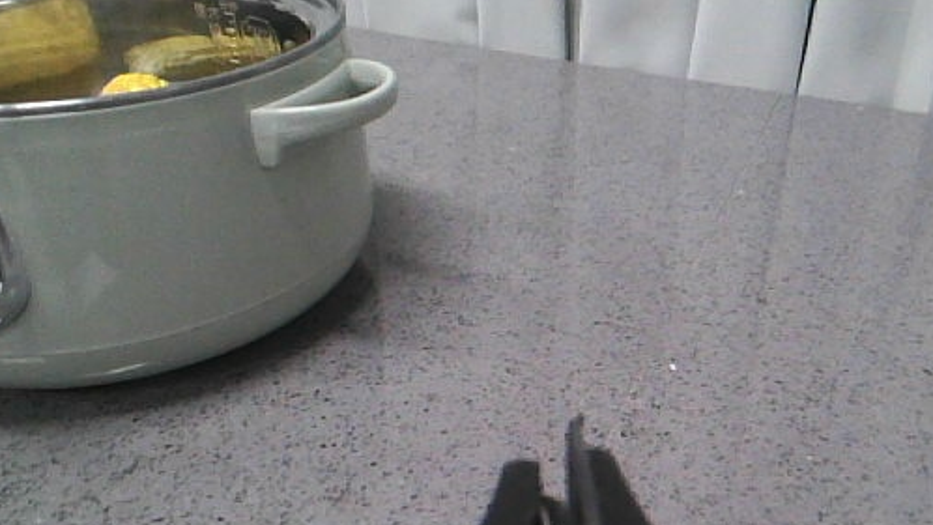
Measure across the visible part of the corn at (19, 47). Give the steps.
Actual size ≈ 3.9 cm
Endpoints: (9, 8), (29, 82)
Size in the image = √((29 - 9)² + (82 - 8)²) = 77 px
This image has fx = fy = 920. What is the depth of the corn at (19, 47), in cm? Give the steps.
Distance from the camera = focal length × actual size / size in the image = 920 × 3.9 / 77 = 46.6 cm
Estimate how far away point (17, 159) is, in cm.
32.6
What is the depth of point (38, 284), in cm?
34.8
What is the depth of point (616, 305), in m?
0.475
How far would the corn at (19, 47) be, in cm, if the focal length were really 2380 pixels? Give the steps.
Distance from the camera = focal length × actual size / size in the image = 2380 × 3.9 / 77 = 120.5 cm
